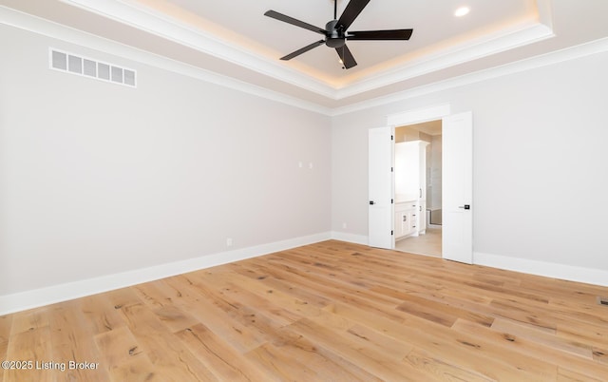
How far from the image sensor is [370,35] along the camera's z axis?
105 inches

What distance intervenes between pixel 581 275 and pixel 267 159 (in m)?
4.85

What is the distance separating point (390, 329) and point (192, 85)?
4085 mm

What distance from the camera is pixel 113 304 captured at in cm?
288

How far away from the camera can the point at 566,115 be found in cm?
355

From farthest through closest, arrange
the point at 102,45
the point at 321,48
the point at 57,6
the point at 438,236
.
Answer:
the point at 438,236
the point at 321,48
the point at 102,45
the point at 57,6

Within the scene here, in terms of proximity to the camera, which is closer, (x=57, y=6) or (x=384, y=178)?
(x=57, y=6)

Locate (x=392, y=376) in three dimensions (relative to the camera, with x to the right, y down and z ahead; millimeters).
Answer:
(588, 1228, 1770)

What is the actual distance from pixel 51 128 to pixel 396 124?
16.9 feet

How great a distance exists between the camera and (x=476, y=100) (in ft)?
14.0

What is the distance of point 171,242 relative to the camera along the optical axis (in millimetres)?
3820

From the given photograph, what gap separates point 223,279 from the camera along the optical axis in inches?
143

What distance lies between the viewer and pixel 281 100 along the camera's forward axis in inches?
207

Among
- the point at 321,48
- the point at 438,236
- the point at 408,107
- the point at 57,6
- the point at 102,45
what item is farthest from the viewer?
the point at 438,236

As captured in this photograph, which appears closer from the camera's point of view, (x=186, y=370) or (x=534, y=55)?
(x=186, y=370)

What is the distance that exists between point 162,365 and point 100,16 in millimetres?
3367

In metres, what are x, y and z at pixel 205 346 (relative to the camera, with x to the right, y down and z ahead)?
(-0.78, 1.23, 2.12)

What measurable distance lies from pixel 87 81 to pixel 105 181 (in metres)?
1.19

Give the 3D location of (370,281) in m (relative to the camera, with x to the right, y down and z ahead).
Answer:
(0.88, 1.20, 3.53)

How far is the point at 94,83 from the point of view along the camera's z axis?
321cm

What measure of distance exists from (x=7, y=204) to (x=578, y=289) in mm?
6394

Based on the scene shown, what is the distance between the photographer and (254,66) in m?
4.10

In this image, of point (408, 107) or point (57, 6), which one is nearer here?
point (57, 6)
